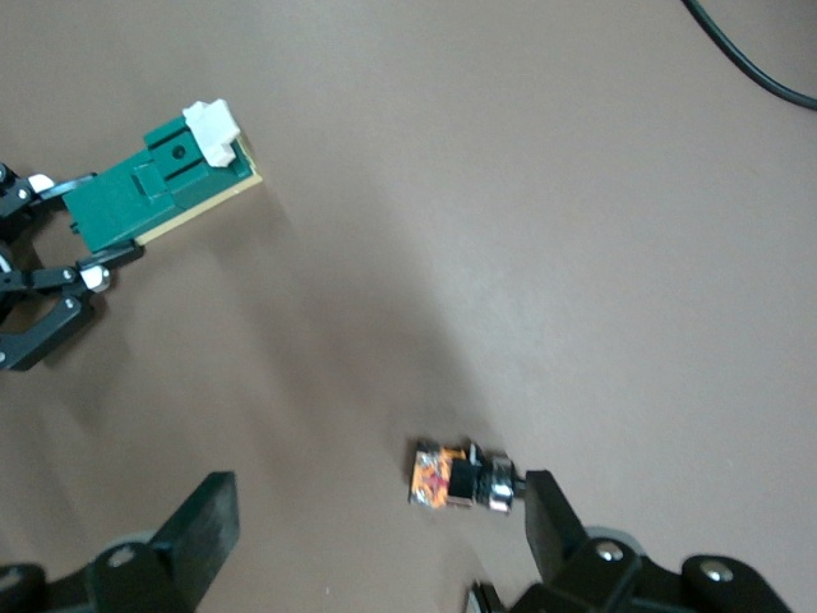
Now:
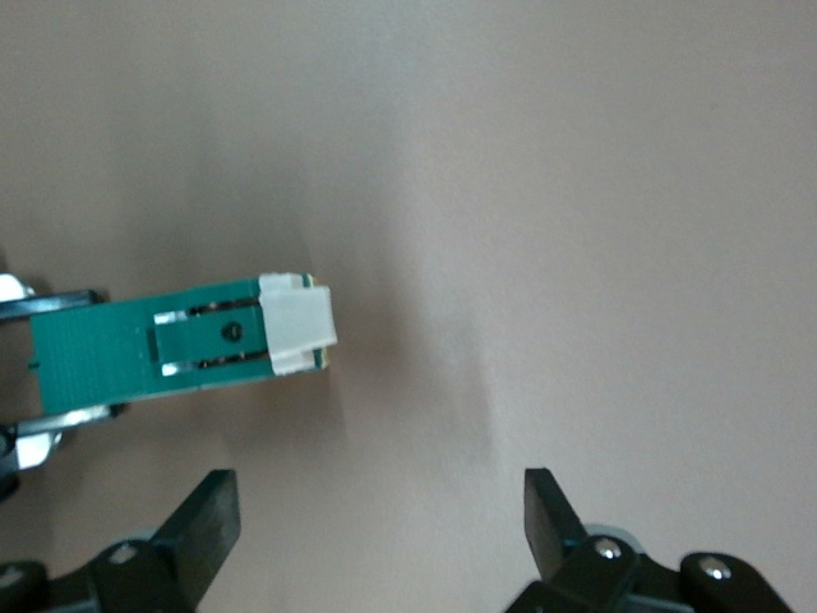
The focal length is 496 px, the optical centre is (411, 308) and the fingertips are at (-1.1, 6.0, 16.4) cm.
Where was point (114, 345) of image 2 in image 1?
[116, 195]
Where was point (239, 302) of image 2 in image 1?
[176, 131]
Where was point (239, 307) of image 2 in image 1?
[177, 135]
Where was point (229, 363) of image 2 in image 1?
[183, 171]
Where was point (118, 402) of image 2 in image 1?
[133, 235]
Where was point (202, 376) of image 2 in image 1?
[171, 187]
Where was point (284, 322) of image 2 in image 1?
[205, 131]
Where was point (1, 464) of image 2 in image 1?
[75, 287]
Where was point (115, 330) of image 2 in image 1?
[113, 185]
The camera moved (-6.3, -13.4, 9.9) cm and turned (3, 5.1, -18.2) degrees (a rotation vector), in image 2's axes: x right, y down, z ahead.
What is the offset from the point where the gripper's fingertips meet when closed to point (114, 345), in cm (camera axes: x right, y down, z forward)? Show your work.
Match in image 1: (116, 195)
Lens distortion: small
Corrected for the turn = (116, 195) rotated by (-3, -5.1, 18.2) degrees = (108, 120)
Parallax in y = 120 - 345 = -225 px
Pixels from centre = 120 - 308 = -188 px
Depth = (focal length * move down - pixels from centre * move ahead) / parallax = (496 * (-13.4) - (-188) * 9.9) / (-225) = (-6646.4 - (-1861.2)) / (-225) = -4785.2 / (-225) = 21.3 cm
Right of the camera = (x - centre x) * depth / focal length = (114 - 411) * 21.3 / 496 = -12.8 cm
Down from the camera = (y - centre y) * depth / focal length = (345 - 308) * 21.3 / 496 = 1.6 cm
From the fingertips = (right, down, depth) - fingertips = (-12.8, 1.6, 21.3) - (-1.1, 6.0, 16.4) = (-11.7, -4.4, 4.9) cm
Is that point where the fingertips would close? no
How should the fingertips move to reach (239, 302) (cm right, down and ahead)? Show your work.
Match in image 1: (176, 131)
Lens distortion: small
Corrected for the turn = (176, 131) rotated by (-3, -5.1, 18.2) degrees = (192, 80)
Parallax in y = 80 - 302 = -222 px
Pixels from centre = 80 - 308 = -228 px
Depth = (focal length * move down - pixels from centre * move ahead) / parallax = (496 * (-13.4) - (-228) * 9.9) / (-222) = (-6646.4 - (-2257.2)) / (-222) = -4389.2 / (-222) = 19.8 cm
Right of the camera = (x - centre x) * depth / focal length = (239 - 411) * 19.8 / 496 = -6.9 cm
Down from the camera = (y - centre y) * depth / focal length = (302 - 308) * 19.8 / 496 = -0.2 cm
From the fingertips = (right, down, depth) - fingertips = (-6.9, -0.2, 19.8) - (-1.1, 6.0, 16.4) = (-5.8, -6.2, 3.4) cm
Is that point where the fingertips would close? no
